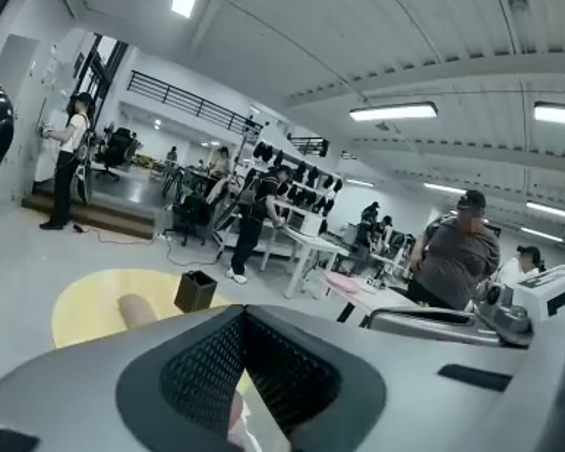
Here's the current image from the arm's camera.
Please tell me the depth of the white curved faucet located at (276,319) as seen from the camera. I don't see the white curved faucet anywhere in the frame.
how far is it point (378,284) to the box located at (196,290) 145cm
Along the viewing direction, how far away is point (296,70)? 267cm
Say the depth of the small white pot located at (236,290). I don't see a small white pot.
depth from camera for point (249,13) 165cm
